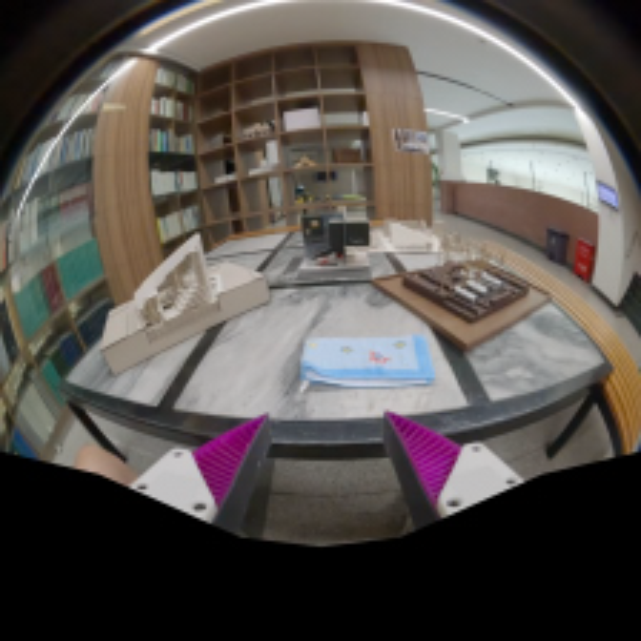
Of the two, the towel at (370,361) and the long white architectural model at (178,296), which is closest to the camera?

The towel

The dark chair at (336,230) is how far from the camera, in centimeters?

91.2 cm

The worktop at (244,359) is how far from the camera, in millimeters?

533 mm

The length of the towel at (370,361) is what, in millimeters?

250 mm

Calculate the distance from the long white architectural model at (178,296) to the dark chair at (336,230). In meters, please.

0.607 m

